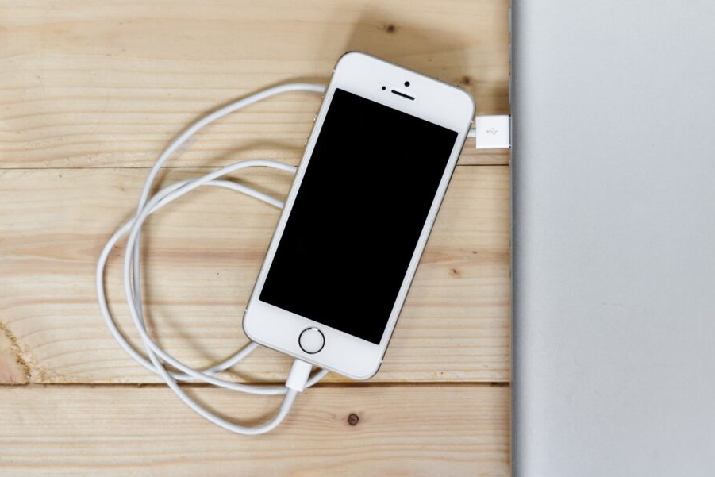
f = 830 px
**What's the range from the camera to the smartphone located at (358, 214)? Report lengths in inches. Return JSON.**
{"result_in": 13.2}

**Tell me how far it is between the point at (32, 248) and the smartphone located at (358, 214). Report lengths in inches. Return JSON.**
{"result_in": 5.6}

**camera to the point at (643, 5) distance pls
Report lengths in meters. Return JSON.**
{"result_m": 0.307}

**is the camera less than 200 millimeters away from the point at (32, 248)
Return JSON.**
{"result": false}

